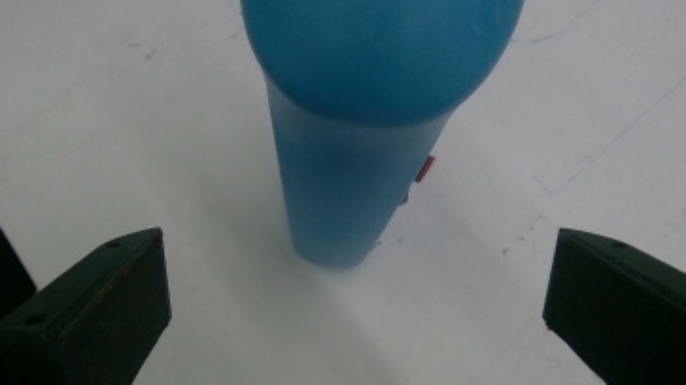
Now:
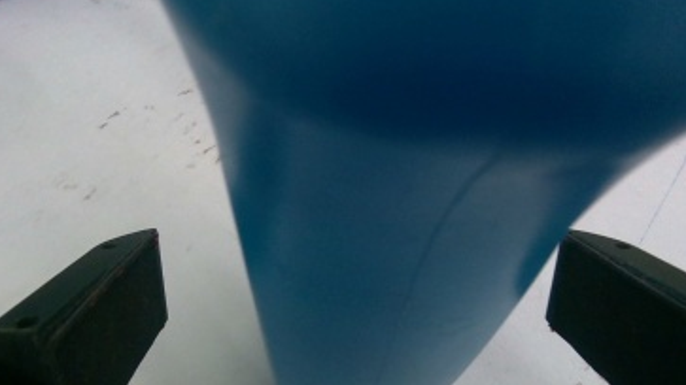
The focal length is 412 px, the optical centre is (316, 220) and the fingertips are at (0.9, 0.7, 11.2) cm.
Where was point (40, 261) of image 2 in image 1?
[116, 108]
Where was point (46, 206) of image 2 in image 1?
[115, 60]
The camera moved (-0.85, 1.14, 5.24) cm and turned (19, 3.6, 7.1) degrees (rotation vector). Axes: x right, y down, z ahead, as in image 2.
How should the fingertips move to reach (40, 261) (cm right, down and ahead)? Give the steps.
Same point in image 1: (116, 108)
Lens distortion: small
Without the rotation = (116, 108) rotated by (-19, -3.6, -7.1) degrees = (84, 273)
Disparity in x = 84 - 40 = 44 px
Pixels from centre = 84 - 316 = -232 px
Depth = (focal length * move right - pixels from centre * move ahead) / disparity = (412 * (-0.85) - (-232) * 5.24) / 44 = (-350.2 - (-1215.68)) / 44 = 865.48 / 44 = 19.7 cm
Right of the camera = (x - centre x) * depth / focal length = (40 - 316) * 19.7 / 412 = -13.2 cm
Down from the camera = (y - centre y) * depth / focal length = (261 - 220) * 19.7 / 412 = 2.0 cm
From the fingertips = (right, down, depth) - fingertips = (-13.2, 2.0, 19.7) - (0.9, 0.7, 11.2) = (-14.1, 1.3, 8.5) cm
Between the fingers? no
